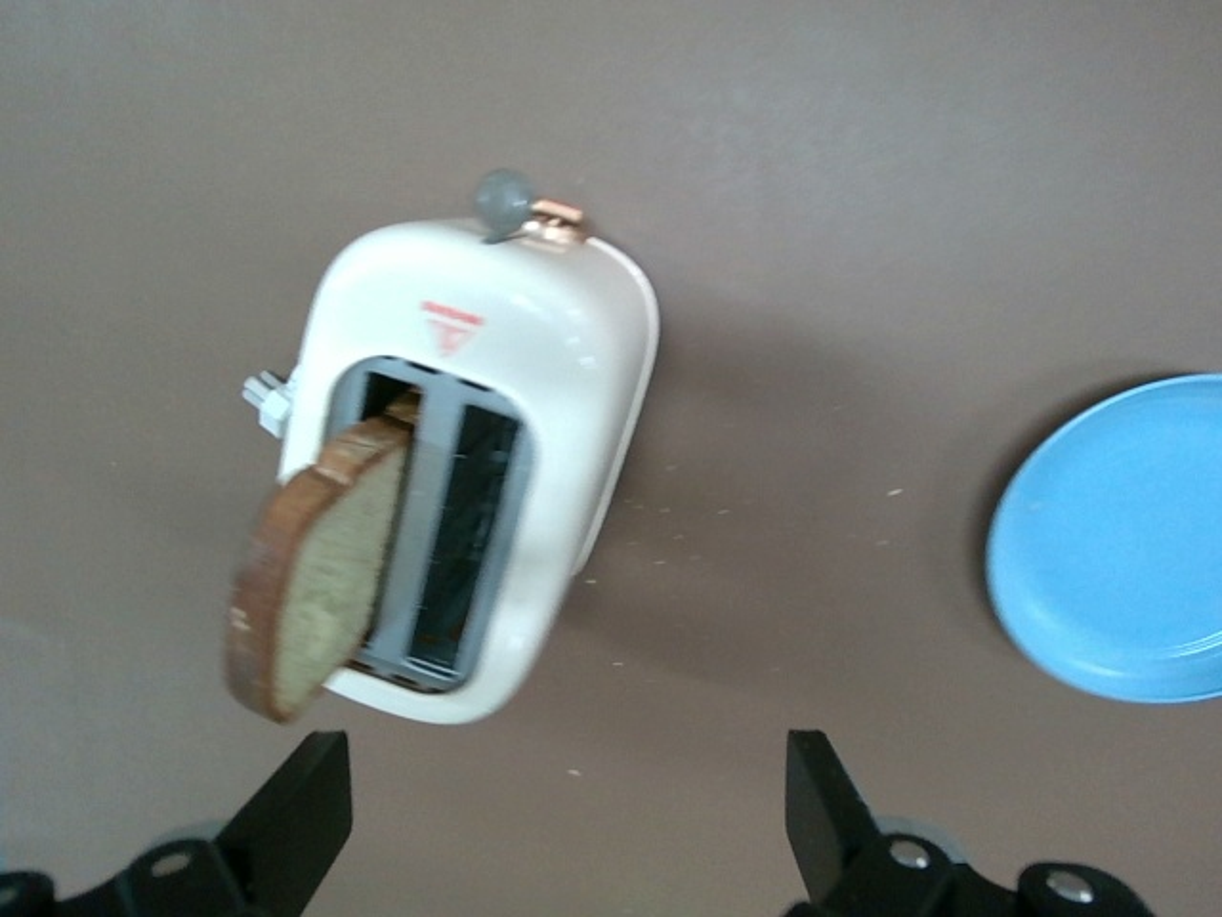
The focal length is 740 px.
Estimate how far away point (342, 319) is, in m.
0.288
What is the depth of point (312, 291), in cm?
45.8
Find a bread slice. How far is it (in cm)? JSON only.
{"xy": [314, 572], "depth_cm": 25.9}
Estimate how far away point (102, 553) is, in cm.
54.5
